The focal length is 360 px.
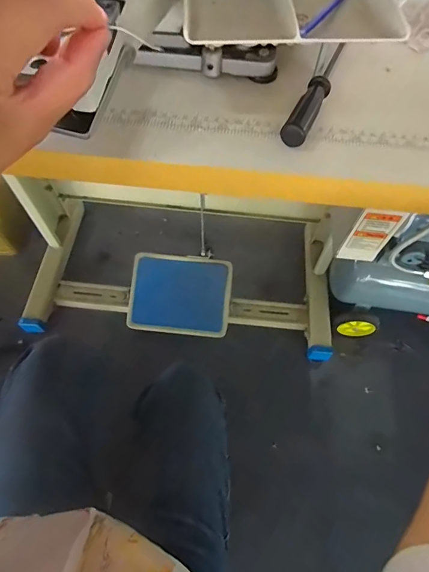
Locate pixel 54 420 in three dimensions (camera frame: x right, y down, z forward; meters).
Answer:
(-0.253, 0.213, 0.572)

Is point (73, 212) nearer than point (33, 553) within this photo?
No

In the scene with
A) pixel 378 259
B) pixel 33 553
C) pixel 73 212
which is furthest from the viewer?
pixel 73 212

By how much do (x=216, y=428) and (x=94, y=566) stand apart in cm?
44.2

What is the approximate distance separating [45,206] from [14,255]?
9.58 inches

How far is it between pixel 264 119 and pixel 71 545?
15.67 inches

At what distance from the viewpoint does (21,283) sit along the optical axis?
122.3cm

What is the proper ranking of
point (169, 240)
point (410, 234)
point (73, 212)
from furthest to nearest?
point (169, 240) > point (73, 212) > point (410, 234)

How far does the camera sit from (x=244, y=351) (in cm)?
102.9

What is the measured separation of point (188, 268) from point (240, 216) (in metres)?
0.206

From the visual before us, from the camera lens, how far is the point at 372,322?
98.1 cm

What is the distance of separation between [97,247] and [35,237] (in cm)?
19.2

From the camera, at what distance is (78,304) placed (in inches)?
39.17

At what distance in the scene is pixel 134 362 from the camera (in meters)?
0.976

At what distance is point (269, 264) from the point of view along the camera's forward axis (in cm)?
110.8

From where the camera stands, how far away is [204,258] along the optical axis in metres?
0.979

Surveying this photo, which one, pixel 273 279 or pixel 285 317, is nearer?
pixel 285 317

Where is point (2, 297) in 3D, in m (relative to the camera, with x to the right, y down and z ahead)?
(-0.709, 0.037, 1.205)

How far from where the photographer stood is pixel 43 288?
100.2 cm

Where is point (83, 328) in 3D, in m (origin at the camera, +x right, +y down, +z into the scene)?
(-0.358, 0.118, 0.988)

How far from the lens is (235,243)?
3.643 feet

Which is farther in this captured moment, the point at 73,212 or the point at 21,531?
the point at 73,212

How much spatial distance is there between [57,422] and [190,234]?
2.539ft
